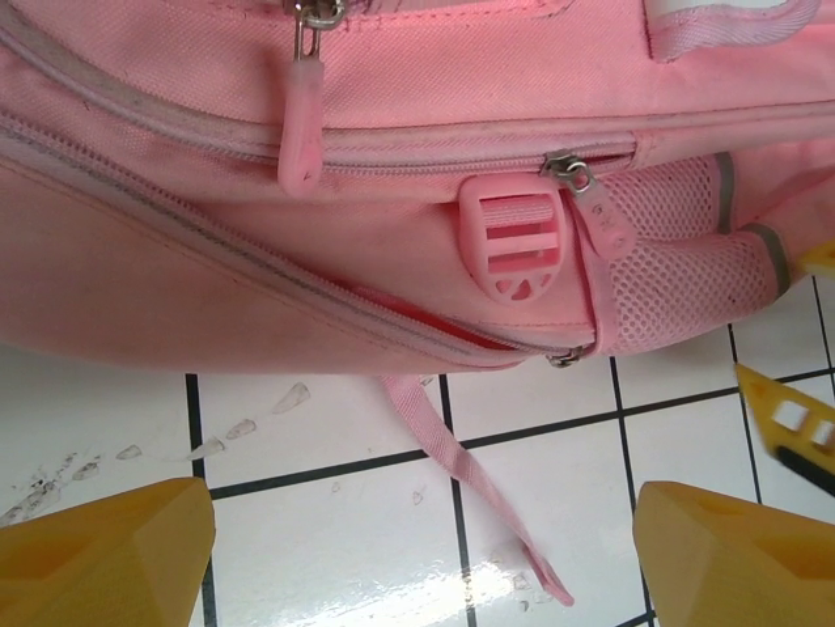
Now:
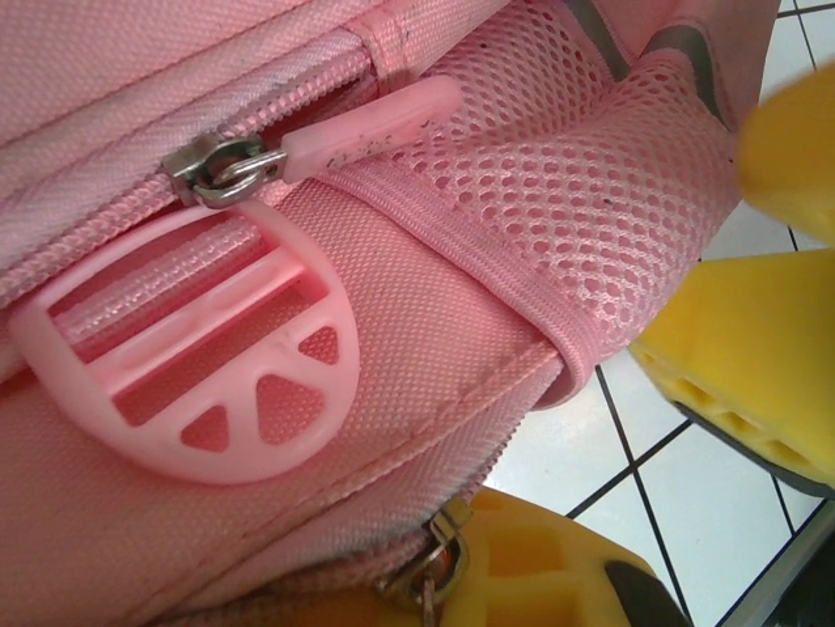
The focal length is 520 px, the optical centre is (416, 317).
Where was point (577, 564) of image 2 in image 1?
on the gripper
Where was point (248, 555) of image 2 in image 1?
on the gripper
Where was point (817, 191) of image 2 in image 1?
out of view
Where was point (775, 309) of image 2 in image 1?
out of view
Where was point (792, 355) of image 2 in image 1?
out of view
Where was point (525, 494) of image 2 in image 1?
hidden
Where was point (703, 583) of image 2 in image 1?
out of view
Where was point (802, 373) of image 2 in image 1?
out of view
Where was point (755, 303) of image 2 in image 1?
out of view
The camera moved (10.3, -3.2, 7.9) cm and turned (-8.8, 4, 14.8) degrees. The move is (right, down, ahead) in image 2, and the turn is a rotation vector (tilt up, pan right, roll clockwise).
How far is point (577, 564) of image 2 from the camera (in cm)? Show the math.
Match in image 1: it moves with the camera, so can't triangulate
Depth by eye ≈ 6.3 cm
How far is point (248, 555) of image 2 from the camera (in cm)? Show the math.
Match in image 1: it moves with the camera, so can't triangulate
Depth by eye ≈ 5.9 cm
